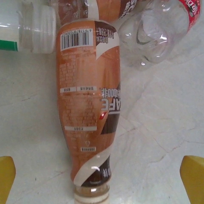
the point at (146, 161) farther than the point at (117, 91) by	63 mm
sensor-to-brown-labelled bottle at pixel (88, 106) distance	128 mm
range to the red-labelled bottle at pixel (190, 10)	187 mm
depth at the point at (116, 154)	188 mm
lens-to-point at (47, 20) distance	133 mm
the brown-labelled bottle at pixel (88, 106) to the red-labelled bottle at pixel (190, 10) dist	162 mm
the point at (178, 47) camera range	260 mm
